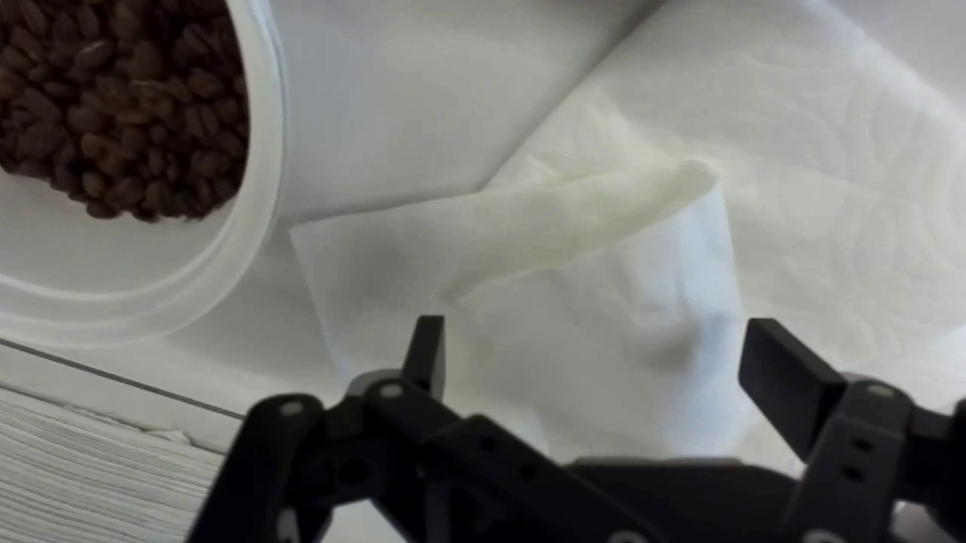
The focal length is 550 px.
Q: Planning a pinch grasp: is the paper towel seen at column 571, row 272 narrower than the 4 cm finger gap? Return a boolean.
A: False
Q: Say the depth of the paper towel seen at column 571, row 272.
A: 15.7 cm
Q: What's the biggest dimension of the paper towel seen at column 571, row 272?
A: 13.9 cm
